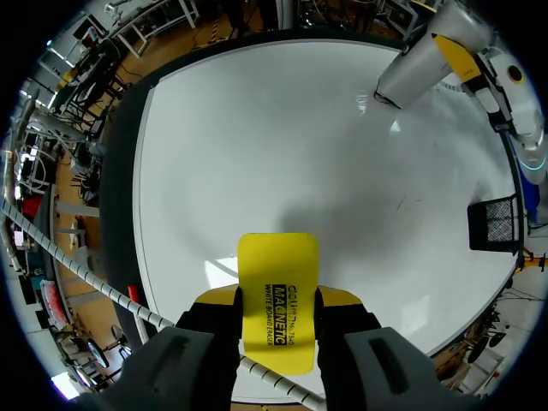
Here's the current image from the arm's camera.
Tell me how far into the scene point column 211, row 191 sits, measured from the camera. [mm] 192
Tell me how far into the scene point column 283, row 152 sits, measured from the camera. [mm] 191
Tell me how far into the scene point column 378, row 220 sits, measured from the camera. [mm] 175
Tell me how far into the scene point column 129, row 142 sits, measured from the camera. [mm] 217
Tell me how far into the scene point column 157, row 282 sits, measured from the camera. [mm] 186
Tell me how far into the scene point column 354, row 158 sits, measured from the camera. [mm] 185
